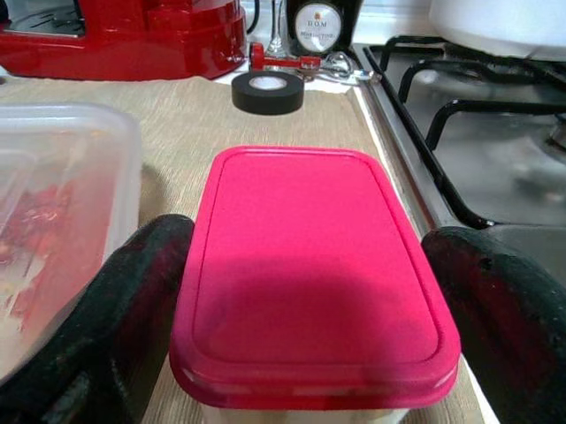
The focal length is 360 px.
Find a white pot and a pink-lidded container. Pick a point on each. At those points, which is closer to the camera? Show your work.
White pot: at (525, 28), depth: about 31.9 cm
Pink-lidded container: at (313, 318), depth: about 7.3 cm
Depths: 7.3 < 31.9
Closer to the camera: pink-lidded container
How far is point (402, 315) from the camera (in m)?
0.07
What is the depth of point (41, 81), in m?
0.36
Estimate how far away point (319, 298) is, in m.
0.08
